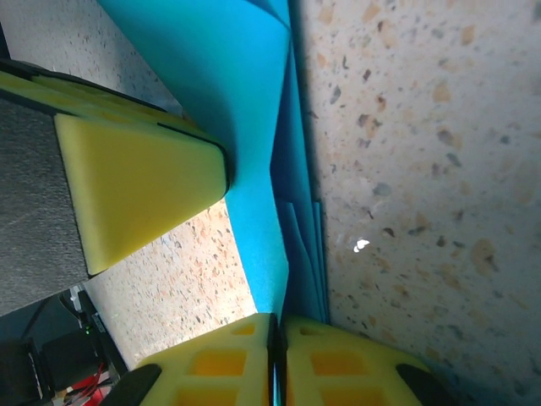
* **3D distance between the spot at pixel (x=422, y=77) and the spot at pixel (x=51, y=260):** 81 millimeters
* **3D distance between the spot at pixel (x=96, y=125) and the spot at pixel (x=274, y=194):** 42 millimeters
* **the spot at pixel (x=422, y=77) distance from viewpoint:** 52 millimeters
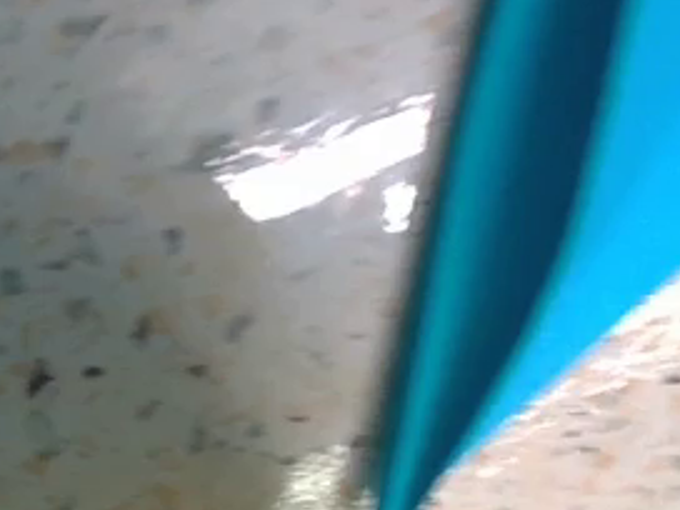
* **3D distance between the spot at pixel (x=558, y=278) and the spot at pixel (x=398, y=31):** 33 millimeters
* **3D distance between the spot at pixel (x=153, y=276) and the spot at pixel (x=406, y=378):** 29 millimeters
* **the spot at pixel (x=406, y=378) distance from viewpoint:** 96 millimeters
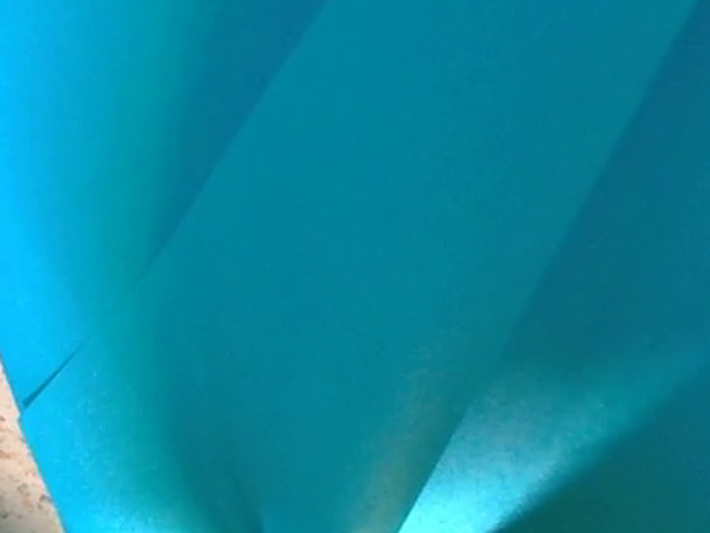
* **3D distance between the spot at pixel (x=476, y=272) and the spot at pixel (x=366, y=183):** 12 millimeters
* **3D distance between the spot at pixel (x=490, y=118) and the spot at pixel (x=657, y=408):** 30 millimeters
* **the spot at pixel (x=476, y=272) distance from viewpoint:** 67 millimeters
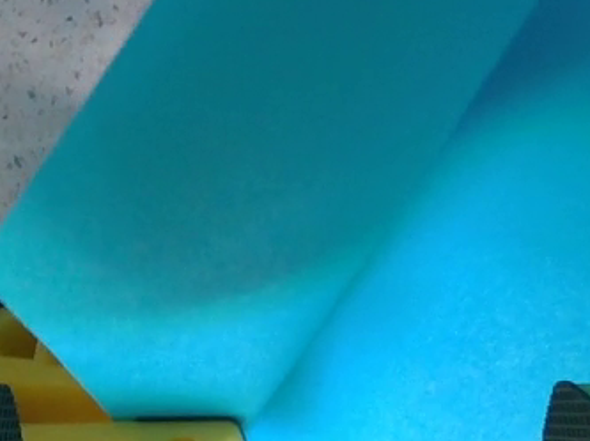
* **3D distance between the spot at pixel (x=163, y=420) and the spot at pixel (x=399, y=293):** 57 millimeters
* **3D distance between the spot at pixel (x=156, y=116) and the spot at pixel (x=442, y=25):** 46 millimeters
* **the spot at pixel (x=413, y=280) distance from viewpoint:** 137 millimeters
